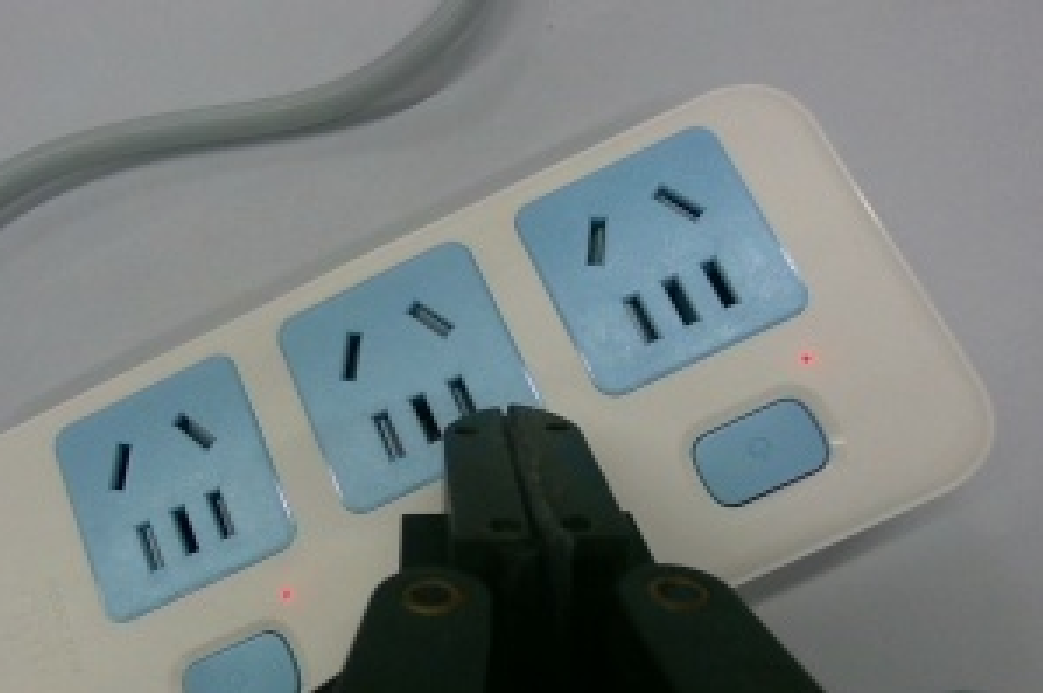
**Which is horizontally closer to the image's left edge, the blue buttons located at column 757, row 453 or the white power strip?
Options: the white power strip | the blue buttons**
the white power strip

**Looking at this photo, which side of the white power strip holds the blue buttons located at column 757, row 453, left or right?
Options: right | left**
right

